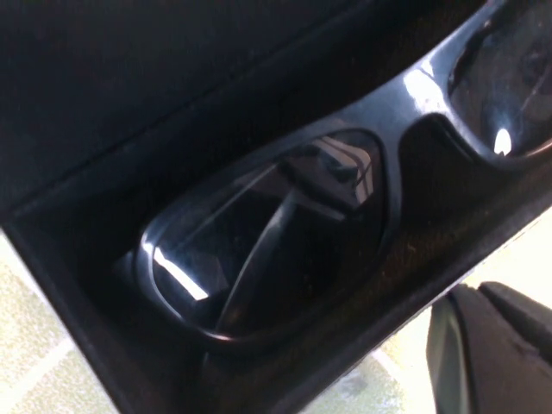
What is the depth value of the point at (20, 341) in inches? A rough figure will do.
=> ~5 inches.
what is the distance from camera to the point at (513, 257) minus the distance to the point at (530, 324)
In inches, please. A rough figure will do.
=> ~2 inches.
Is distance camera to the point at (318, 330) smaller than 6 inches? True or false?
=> True.
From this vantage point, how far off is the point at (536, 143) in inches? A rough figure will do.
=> ~4 inches.
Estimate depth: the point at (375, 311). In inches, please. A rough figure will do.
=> ~4 inches.
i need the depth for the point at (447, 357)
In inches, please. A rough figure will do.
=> ~4 inches.
